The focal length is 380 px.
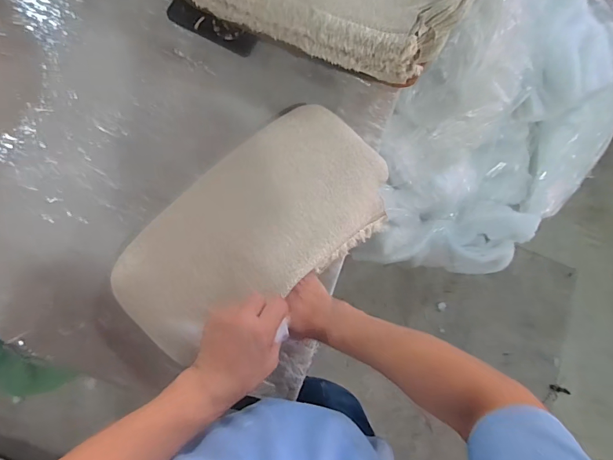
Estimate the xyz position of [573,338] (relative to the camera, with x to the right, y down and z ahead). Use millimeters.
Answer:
(1064, 432, 1500)

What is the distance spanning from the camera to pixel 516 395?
1.328ft

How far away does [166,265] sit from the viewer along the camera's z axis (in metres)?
0.537

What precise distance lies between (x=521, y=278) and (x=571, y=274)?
0.614 ft

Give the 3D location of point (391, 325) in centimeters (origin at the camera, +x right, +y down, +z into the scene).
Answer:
(11.1, 12.6, 49.5)

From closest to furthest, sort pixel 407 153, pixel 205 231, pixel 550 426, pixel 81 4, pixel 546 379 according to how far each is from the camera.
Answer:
pixel 550 426
pixel 205 231
pixel 81 4
pixel 407 153
pixel 546 379

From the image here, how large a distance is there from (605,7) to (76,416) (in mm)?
2000

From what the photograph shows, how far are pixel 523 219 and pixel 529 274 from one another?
1.731ft

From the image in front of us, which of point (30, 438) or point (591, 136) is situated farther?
point (30, 438)

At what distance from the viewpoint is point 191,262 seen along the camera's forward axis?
0.539 metres

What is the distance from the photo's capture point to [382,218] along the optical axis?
0.625 metres

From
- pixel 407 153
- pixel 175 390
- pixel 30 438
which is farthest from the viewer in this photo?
pixel 30 438

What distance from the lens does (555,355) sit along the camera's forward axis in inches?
54.39

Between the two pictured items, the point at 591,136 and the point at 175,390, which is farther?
the point at 591,136

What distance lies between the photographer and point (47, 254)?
592 millimetres

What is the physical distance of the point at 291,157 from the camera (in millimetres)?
597

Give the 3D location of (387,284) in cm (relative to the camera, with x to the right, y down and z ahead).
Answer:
(29.6, 19.8, 137.8)

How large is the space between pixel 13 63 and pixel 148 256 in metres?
0.497

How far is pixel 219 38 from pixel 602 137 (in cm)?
101.3

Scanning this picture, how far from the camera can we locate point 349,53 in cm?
59.4

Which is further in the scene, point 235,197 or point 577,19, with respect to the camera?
point 577,19

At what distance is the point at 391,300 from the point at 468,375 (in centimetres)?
95.0

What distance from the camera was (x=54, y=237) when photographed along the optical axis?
1.957 ft
